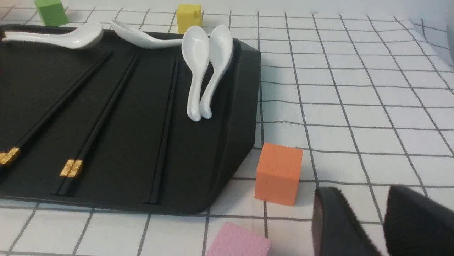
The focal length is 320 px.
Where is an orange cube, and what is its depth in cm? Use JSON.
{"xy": [278, 174], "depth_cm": 27.3}
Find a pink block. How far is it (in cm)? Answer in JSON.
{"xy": [238, 243], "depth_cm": 23.5}
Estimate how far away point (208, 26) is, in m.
0.592
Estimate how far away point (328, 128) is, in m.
0.384
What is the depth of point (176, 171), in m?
0.320
